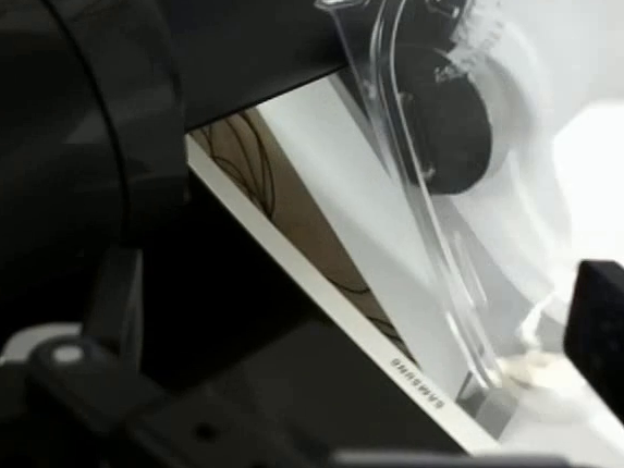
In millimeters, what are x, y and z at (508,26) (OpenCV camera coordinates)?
(106, -114, 448)

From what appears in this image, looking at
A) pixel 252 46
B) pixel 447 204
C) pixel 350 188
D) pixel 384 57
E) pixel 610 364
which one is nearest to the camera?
pixel 610 364

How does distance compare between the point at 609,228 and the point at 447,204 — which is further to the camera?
the point at 447,204

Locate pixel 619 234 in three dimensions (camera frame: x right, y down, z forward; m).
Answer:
(0.164, -0.001, 0.459)

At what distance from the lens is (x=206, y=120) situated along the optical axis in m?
0.394

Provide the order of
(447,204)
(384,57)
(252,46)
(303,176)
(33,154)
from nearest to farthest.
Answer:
(33,154)
(252,46)
(384,57)
(447,204)
(303,176)

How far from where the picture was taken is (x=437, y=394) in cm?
45.0

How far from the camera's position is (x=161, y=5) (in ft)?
1.169

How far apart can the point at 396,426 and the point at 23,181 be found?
23.9 centimetres

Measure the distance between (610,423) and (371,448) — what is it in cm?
19.3

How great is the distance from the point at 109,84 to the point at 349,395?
21.8 centimetres

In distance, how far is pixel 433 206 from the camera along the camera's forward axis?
55.4 cm

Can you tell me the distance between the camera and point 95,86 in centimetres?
31.4

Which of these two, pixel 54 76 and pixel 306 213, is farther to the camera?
pixel 306 213

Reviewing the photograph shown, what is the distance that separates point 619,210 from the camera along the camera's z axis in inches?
17.75

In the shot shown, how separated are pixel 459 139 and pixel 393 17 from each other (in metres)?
0.082

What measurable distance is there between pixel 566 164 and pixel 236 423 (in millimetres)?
402

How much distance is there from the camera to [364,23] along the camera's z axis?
43.4 cm

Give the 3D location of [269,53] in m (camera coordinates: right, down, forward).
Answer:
(-0.022, -0.092, 0.402)

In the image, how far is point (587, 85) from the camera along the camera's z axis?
42.8cm

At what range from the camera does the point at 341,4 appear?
42.2 centimetres

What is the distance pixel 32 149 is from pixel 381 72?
22.9cm

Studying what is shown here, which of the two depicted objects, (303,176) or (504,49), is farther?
(303,176)
